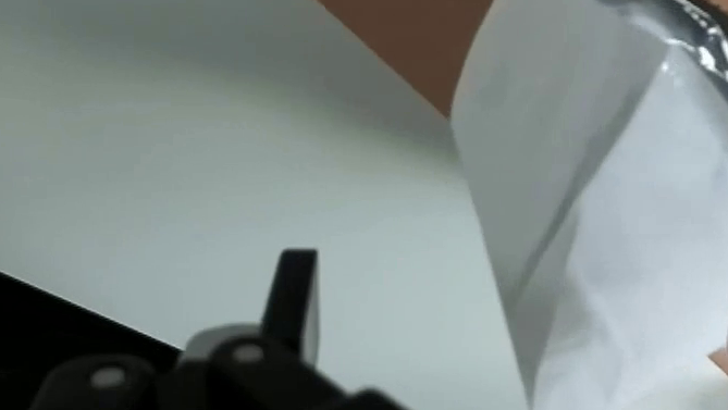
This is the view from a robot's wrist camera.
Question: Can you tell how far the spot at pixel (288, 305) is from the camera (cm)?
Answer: 13.4

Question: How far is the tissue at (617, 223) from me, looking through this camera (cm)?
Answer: 18.2

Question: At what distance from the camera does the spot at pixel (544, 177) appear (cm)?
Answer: 17.2

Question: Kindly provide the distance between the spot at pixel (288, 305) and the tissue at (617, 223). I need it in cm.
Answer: 8.6

